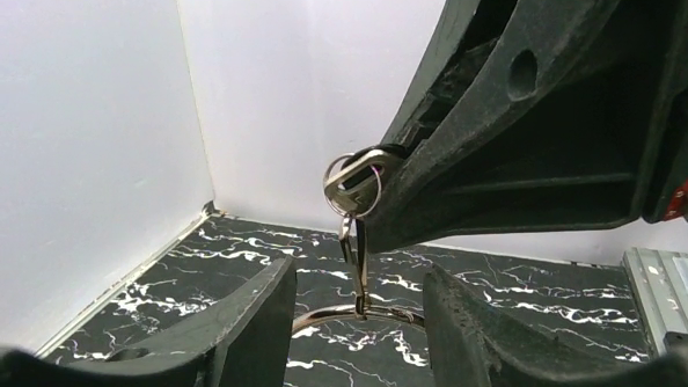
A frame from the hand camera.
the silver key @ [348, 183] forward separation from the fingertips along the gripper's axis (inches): 0.3
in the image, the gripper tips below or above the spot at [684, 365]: above
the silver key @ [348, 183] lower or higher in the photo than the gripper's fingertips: higher
